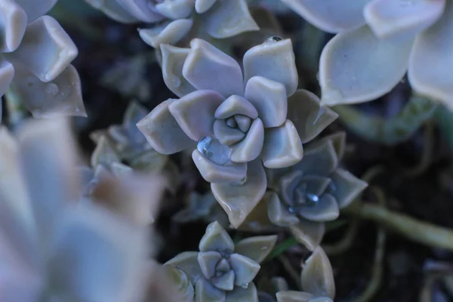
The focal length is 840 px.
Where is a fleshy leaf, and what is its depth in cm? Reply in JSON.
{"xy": [56, 166], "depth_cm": 21.0}
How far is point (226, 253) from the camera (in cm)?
26.9
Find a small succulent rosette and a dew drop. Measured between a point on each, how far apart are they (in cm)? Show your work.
Small succulent rosette: pixel (235, 117), depth ~ 26.1 cm
Dew drop: pixel (214, 150), depth ~ 26.1 cm
Difference across the image ~ 1.2 cm
Depth difference = 26.1 - 26.1 = 0.0 cm
Distance = sqrt(difference across the image**2 + depth difference**2) = sqrt(1.2**2 + 0.0**2) = 1.2 cm
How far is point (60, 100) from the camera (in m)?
0.272
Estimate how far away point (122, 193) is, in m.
0.207
